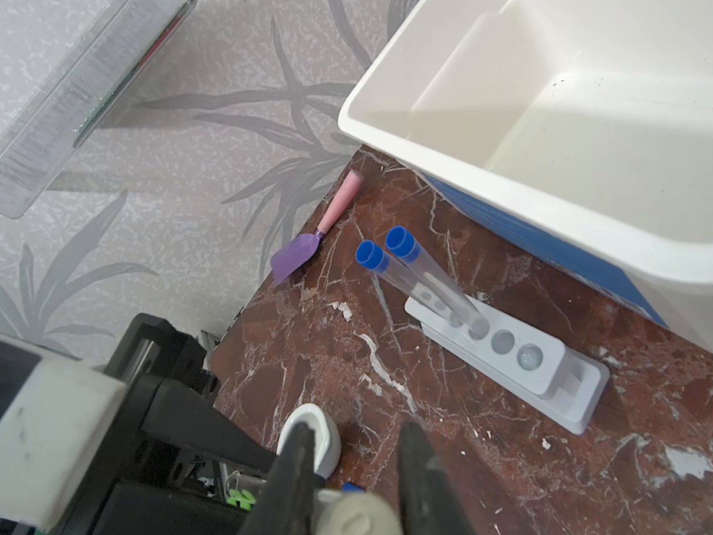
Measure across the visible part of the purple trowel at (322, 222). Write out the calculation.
Real size: about 20.0 cm
Edges: (273, 277), (362, 179)
Size in pixels = sqrt((362 - 273)^2 + (277 - 179)^2) = 132 px
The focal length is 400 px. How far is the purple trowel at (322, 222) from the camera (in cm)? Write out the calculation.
Distance = focal length * real size / size in pixels = 400 * 20.0 / 132 = 60.6 cm
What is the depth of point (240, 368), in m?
0.60
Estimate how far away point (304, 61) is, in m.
0.70
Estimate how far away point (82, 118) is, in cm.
50.1
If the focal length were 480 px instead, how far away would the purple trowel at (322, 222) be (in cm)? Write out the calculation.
Distance = focal length * real size / size in pixels = 480 * 20.0 / 132 = 72.7 cm
